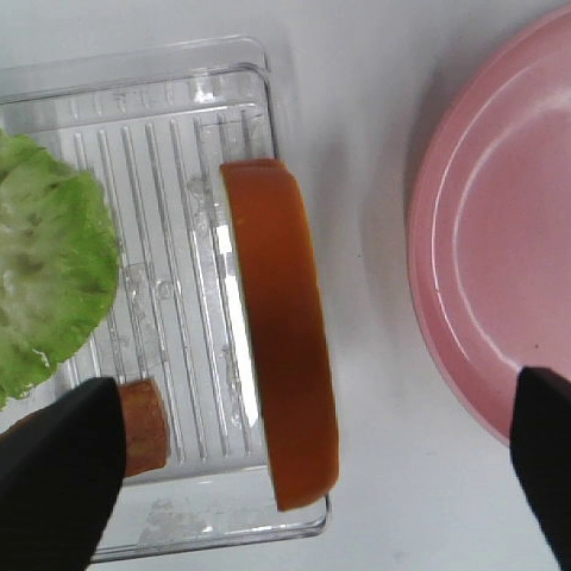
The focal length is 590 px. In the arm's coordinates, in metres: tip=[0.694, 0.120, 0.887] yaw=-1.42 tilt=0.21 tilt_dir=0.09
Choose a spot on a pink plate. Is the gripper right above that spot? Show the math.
Pink plate: at (552, 217)
Going straight down, the gripper lands at: (310, 373)
Gap right in the picture ~ 0.113 m
Gap up in the picture ~ 0.030 m
Picture right, in the arm's axes = (cos(yaw), sin(yaw)) = (cos(-1.42), sin(-1.42)) = (0.150, -0.989)
Picture up, in the arm's axes = (-sin(yaw), cos(yaw)) = (0.989, 0.150)
Move = gap right * picture right + gap up * picture up = 0.113 * (0.150, -0.989) + 0.030 * (0.989, 0.150) = (0.047, -0.107) m
New position = tip + move = (0.694, 0.120) + (0.047, -0.107) = (0.741, 0.013) m
Length of the move = sqrt(0.047**2 + (-0.107)**2) = 0.117 m
Lined up (within 0.02 m)? 0.117 >= 0.02, so no
